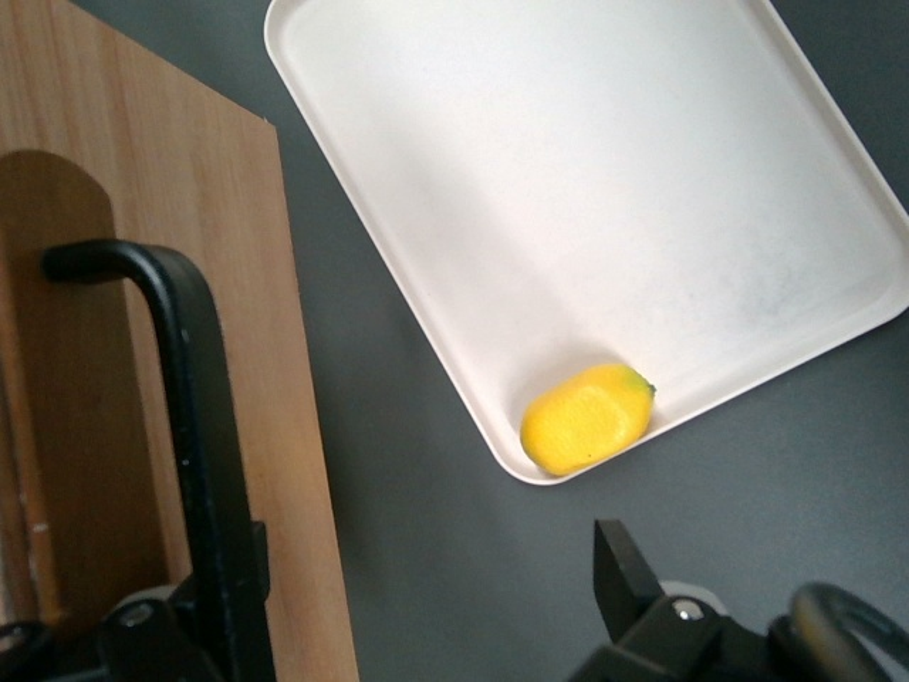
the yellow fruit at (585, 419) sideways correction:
0.078 meters right.
